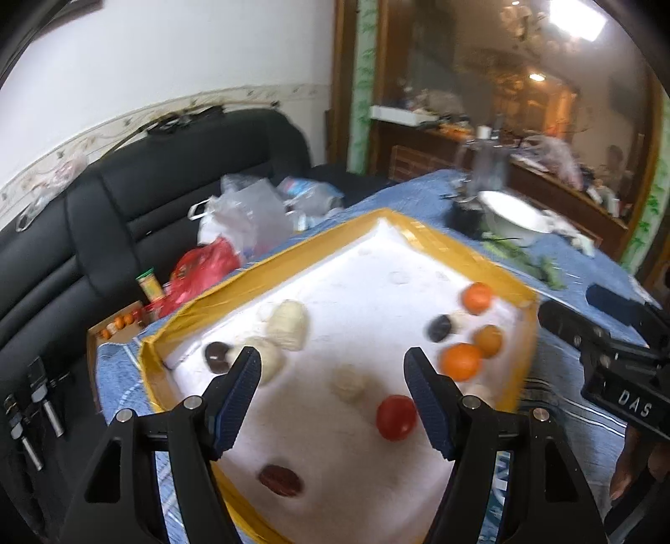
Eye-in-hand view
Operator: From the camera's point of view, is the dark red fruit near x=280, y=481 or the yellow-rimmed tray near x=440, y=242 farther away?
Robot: the yellow-rimmed tray
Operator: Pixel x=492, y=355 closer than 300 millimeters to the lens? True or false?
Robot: true
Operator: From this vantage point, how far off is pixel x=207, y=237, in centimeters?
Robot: 70.4 centimeters
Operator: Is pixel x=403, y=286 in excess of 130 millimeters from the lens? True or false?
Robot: true
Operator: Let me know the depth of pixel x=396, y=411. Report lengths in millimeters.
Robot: 150 millimeters
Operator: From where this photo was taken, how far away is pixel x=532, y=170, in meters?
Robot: 0.630 meters
